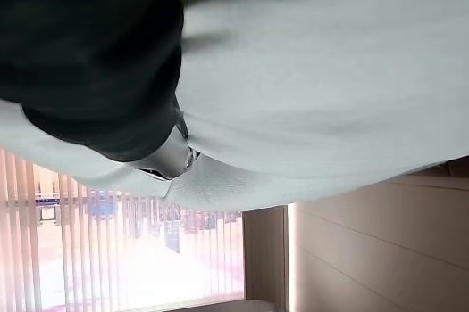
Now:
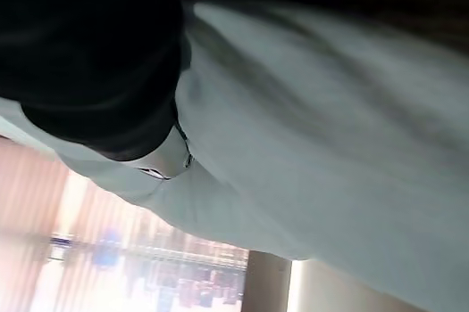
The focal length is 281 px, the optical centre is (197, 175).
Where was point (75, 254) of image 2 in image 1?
[68, 210]
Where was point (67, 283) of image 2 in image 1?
[69, 239]
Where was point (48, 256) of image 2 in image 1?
[39, 218]
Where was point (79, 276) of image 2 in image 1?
[80, 230]
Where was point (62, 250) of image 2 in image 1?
[53, 210]
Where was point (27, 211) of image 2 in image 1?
out of view
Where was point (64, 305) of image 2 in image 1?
[73, 259]
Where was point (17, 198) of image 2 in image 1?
out of view
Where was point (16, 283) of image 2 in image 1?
[14, 251]
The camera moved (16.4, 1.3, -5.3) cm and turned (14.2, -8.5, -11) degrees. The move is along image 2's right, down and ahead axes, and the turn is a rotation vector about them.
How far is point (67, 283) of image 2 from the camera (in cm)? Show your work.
Same point in image 1: (69, 239)
Lens distortion: small
Corrected for the turn = (69, 239) rotated by (-14.2, 8.5, 11) degrees = (92, 288)
Shift in x = 92 - 67 = 25 px
Pixels from centre = 92 - 197 = -105 px
Depth = (focal length * move right - pixels from centre * move ahead) / shift = (281 * 16.4 - (-105) * (-5.3)) / 25 = (4608.4 - 556.5) / 25 = 4051.9 / 25 = 162.1 cm
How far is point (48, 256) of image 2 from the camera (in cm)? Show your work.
Same point in image 1: (39, 218)
Lens distortion: small
Corrected for the turn = (39, 218) rotated by (-14.2, 8.5, 11) degrees = (71, 260)
Shift in x = 71 - 48 = 23 px
Pixels from centre = 71 - 197 = -126 px
Depth = (focal length * move right - pixels from centre * move ahead) / shift = (281 * 16.4 - (-126) * (-5.3)) / 23 = (4608.4 - 667.8) / 23 = 3940.6 / 23 = 171.3 cm
